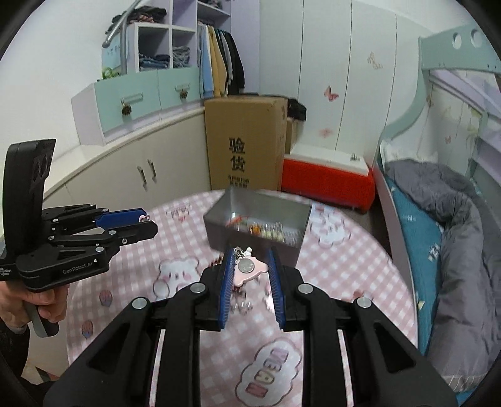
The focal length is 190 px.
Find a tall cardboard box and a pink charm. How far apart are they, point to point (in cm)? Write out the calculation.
Tall cardboard box: pixel (246, 129), depth: about 102.9 cm
Pink charm: pixel (249, 267), depth: about 12.2 cm
Offset across the image: about 45.9 cm
Depth offset = 102.9 - 12.2 = 90.7 cm
Straight-line distance = sqrt(offset across the image^2 + depth offset^2) = sqrt(45.9^2 + 90.7^2) = 101.7 cm
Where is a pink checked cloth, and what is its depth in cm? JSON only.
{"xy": [341, 259], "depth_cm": 28.4}
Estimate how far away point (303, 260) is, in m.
0.290
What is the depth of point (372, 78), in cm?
106.5
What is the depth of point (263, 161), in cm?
112.4
